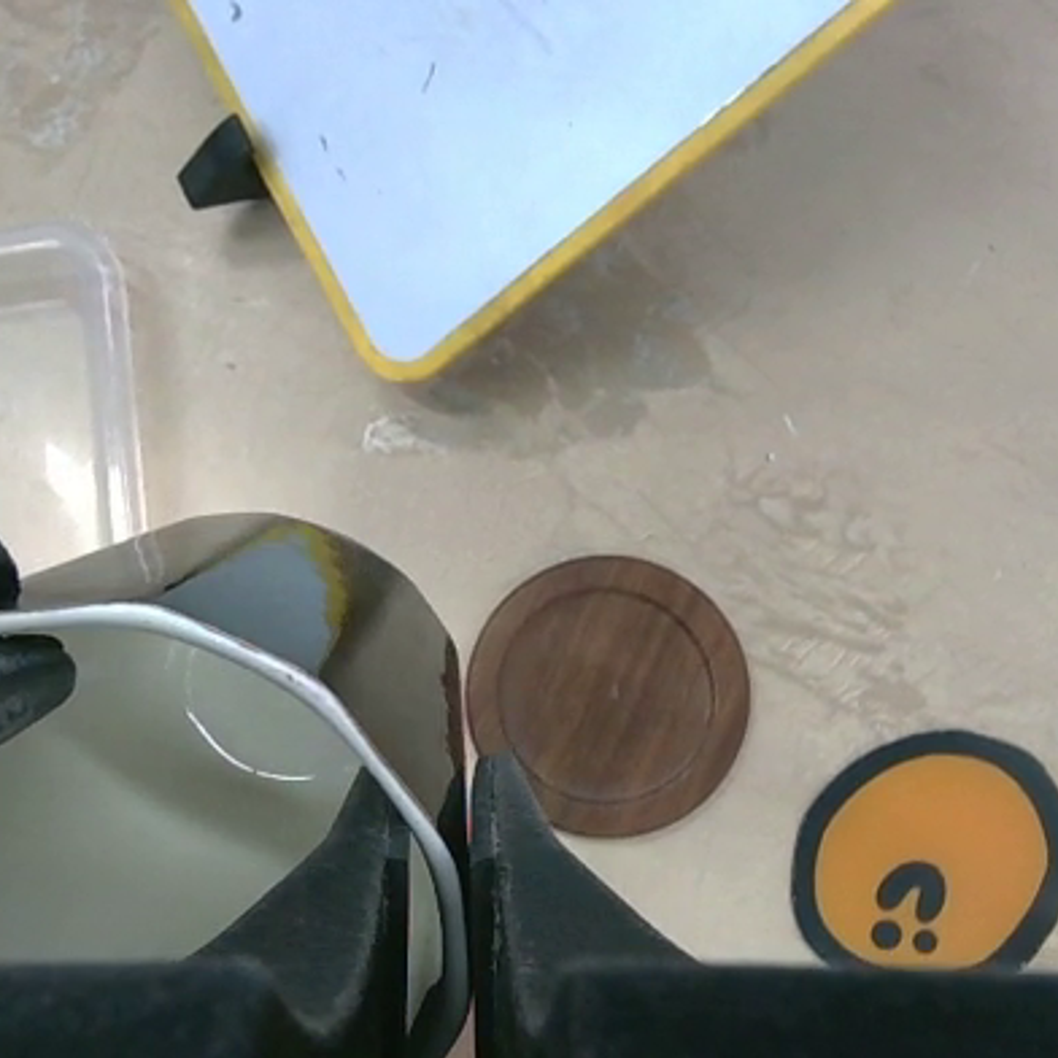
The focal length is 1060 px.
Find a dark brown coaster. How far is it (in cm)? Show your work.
Position in the image: (605, 667)
Endpoints: (512, 593), (711, 792)
Size in the image = sqrt((711 - 512)^2 + (792 - 593)^2) = 281 px
Real size: about 8.9 cm
Distance from the camera = focal length * real size / size in the image = 1060 * 8.9 / 281 = 33.6 cm
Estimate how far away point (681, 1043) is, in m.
0.033
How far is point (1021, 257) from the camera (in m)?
0.342
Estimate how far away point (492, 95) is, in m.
0.289
